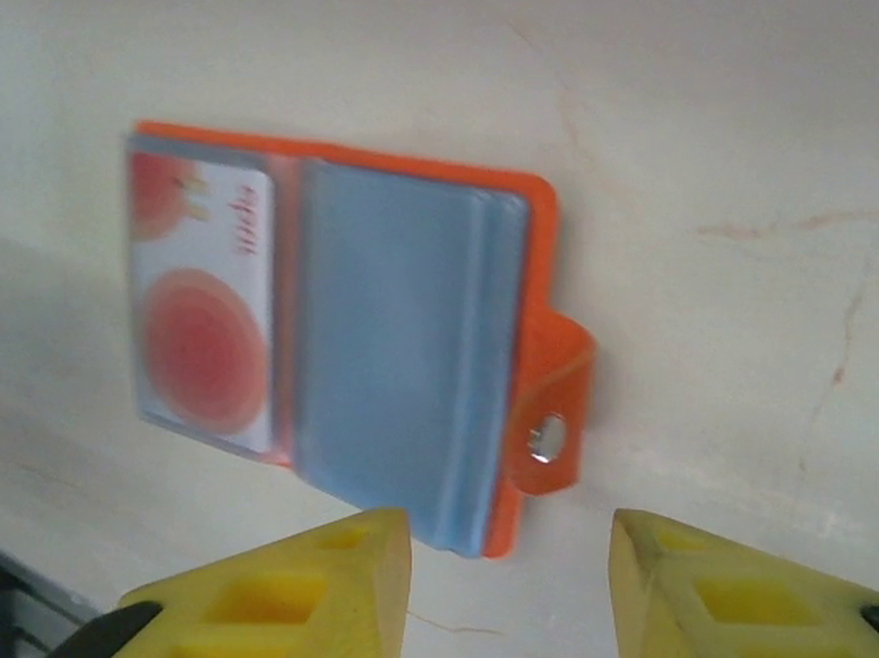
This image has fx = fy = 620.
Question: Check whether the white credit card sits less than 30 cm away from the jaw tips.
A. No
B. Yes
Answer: B

